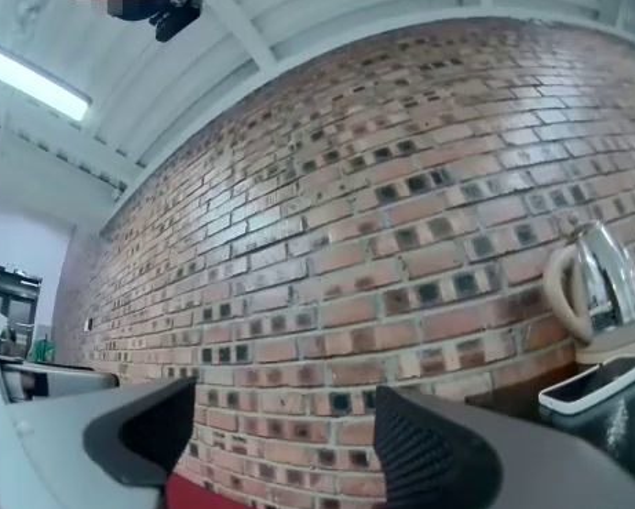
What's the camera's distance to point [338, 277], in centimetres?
It's 39.2 centimetres away.
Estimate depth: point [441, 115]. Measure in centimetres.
It's 43.2 centimetres away.
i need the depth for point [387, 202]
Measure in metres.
0.408 metres, roughly.
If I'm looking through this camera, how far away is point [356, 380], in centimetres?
It's roughly 30.8 centimetres from the lens.
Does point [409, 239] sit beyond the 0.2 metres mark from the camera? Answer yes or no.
Yes.
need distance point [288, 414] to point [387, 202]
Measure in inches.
They're about 17.8 inches apart.
